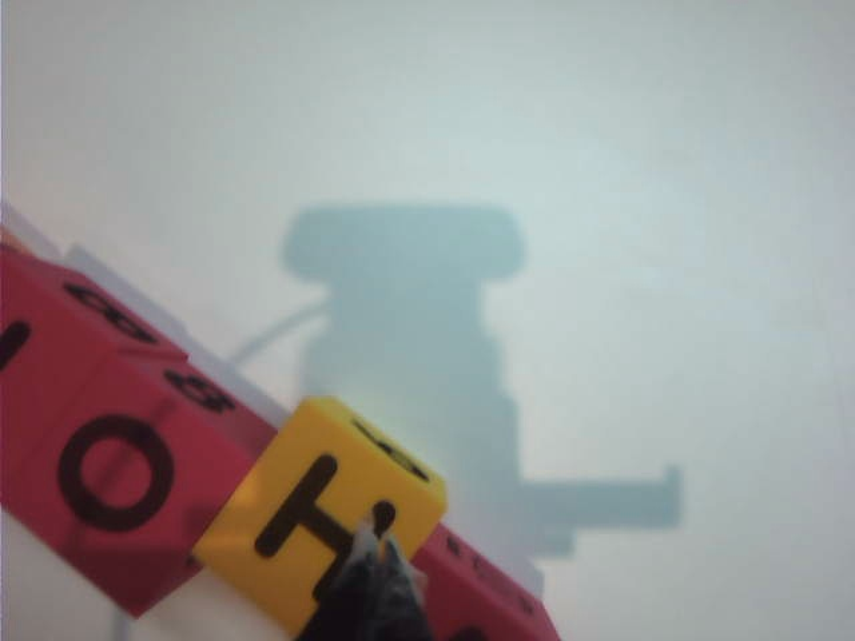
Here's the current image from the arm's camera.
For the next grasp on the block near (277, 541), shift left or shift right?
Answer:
left
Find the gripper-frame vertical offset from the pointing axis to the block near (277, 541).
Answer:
54 millimetres down
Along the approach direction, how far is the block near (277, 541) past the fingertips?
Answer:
approximately 44 millimetres
